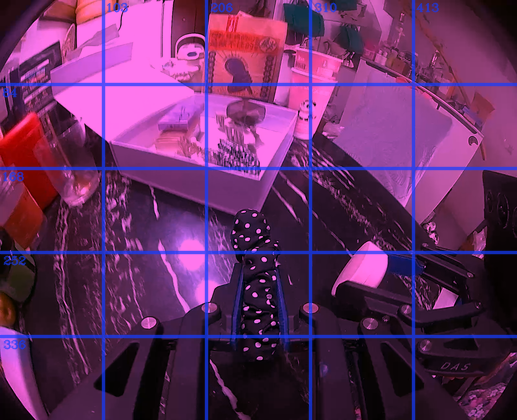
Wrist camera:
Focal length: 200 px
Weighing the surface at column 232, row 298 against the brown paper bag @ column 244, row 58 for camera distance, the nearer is the surface at column 232, row 298.
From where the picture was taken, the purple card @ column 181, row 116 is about 10.0 inches away.
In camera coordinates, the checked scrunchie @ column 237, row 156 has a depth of 9.8 inches.
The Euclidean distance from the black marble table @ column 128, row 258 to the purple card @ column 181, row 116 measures 8.3 inches.
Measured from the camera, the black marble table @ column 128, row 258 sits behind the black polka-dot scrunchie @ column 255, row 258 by 2.4 inches.
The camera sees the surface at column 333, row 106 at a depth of 73.7 inches.
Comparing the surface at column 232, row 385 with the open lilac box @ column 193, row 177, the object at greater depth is the open lilac box @ column 193, row 177.
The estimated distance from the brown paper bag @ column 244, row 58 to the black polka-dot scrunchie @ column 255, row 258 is 14.9 inches.
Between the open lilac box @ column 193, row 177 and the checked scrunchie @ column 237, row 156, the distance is 2.8 inches.
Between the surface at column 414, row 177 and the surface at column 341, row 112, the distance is 58.7 inches.
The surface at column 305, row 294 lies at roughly 6.9 inches from the camera.
